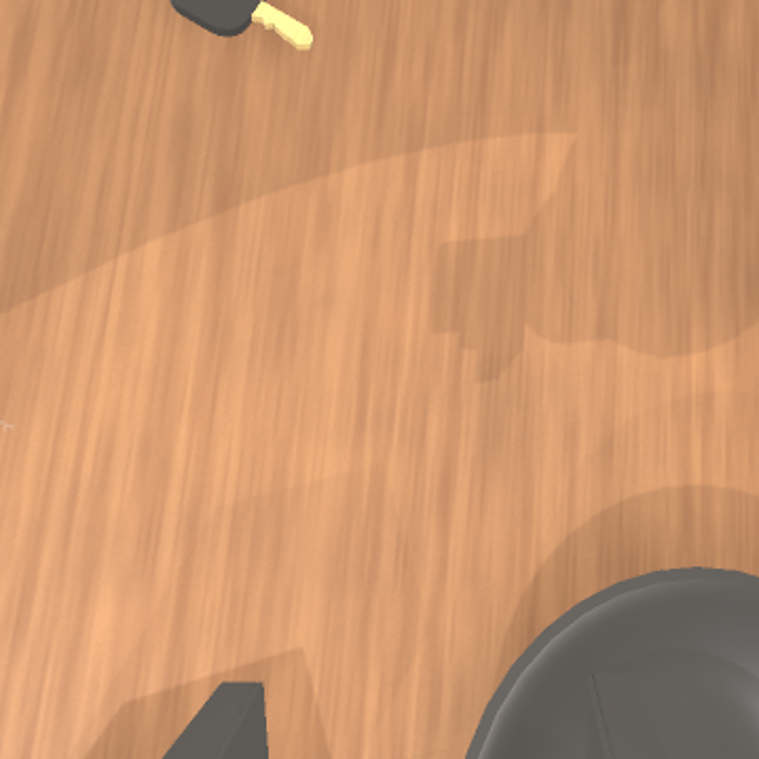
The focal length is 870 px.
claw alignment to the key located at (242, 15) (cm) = 6.4 left / 13.1 up
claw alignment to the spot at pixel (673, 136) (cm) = 6.8 right / 10.0 up
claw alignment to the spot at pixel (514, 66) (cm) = 1.6 right / 12.1 up
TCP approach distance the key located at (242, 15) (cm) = 16.4
